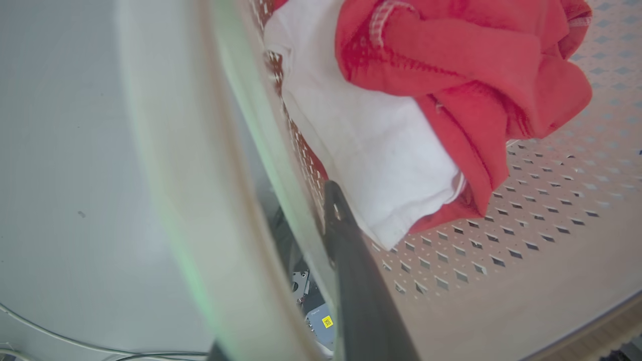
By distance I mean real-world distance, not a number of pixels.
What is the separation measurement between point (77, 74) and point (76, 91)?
0.03 m

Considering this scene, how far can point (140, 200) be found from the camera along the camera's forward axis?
1.465 feet

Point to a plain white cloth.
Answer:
(371, 151)

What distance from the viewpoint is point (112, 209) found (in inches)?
17.70

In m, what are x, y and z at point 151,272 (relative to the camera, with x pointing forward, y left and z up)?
(0.465, 0.326, -0.193)

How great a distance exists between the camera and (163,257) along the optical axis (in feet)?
1.51

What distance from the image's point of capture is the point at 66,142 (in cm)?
39.1

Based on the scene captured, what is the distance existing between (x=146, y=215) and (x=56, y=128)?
0.648ft

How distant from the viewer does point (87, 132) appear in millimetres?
391

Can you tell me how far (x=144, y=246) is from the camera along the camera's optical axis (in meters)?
0.45

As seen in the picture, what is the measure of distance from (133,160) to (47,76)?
0.17 m

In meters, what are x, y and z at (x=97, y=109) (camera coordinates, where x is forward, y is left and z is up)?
(0.382, 0.359, 0.101)

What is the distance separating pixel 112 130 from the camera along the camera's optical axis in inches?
15.65

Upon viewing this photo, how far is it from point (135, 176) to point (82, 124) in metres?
0.11

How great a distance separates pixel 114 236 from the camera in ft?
1.50
